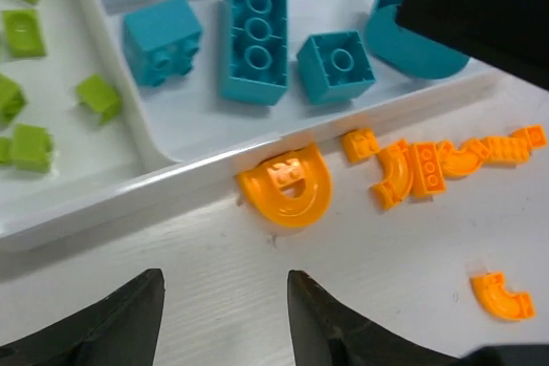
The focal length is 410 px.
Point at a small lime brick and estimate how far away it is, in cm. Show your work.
Pixel: (95, 92)
Opposite edges: (88, 107), (111, 87)
Span in pixels = sqrt((111 - 88)^2 + (107 - 87)^2) = 30 px
True span: about 1.4 cm
Depth = focal length * true span / span in pixels = 410 * 1.4 / 30 = 19.1 cm
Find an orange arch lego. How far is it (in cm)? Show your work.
Pixel: (289, 187)
Opposite edges: (275, 158), (305, 226)
Span in pixels = sqrt((305 - 275)^2 + (226 - 158)^2) = 74 px
True span: about 3.9 cm
Depth = focal length * true span / span in pixels = 410 * 3.9 / 74 = 21.6 cm
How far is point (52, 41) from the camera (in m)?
0.20
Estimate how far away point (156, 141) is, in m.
0.17
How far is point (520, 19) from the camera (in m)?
0.09
